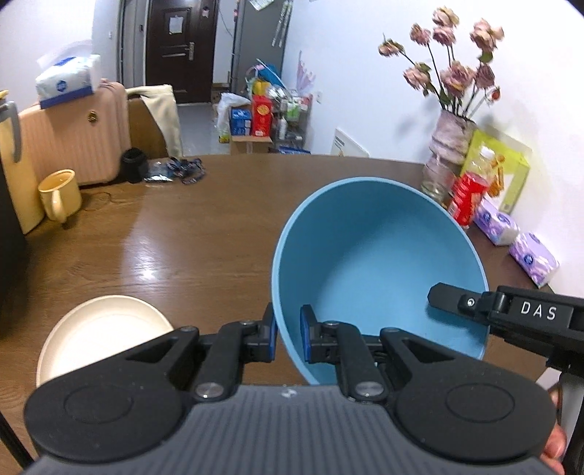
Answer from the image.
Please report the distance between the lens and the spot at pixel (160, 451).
3.6 centimeters.
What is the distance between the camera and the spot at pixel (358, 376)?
6.5 centimeters.
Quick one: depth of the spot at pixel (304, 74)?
208.6 centimeters.
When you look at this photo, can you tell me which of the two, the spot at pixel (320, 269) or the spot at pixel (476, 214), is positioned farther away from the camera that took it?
The spot at pixel (476, 214).
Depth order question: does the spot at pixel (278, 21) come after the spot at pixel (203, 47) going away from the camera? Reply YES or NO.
NO.
